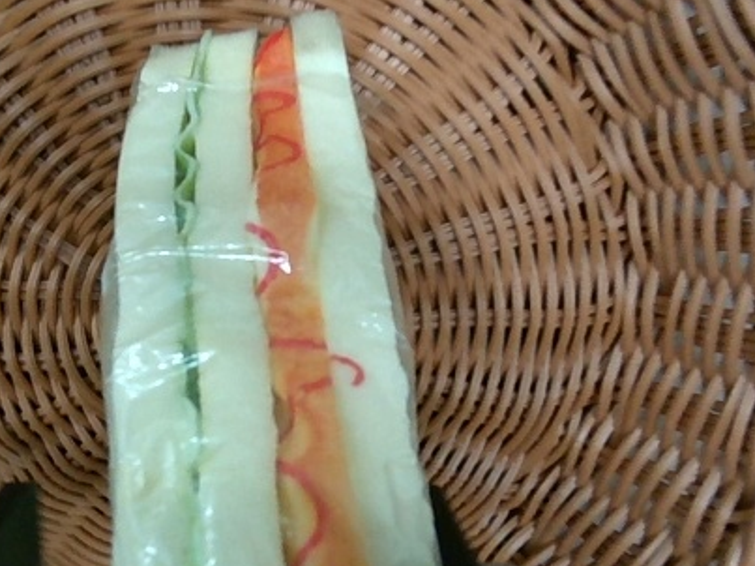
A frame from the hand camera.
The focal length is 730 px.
tool-frame up/down offset to the round reddish-brown basket located at 606,17: Up: 4.3 in
the round reddish-brown basket located at 606,17 offset from gripper (L/R): Right: 3.3 in
remaining stroke from fingertips to the round reddish-brown basket located at 606,17: 0.6 in
